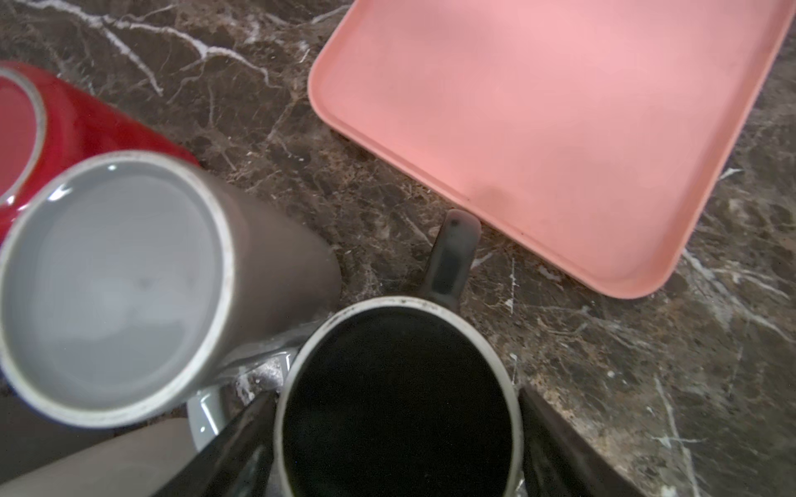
What translation, sideways and vertical only, points the jaws at the pink tray seen at column 565, row 112?

right by 121 mm and up by 78 mm

Tell the distance of the fingers tips to the mug seen at column 161, row 278.

~81 mm

Please tell me the depth of the pink tray seen at column 565, row 112 as seen from the camera.

~198 mm

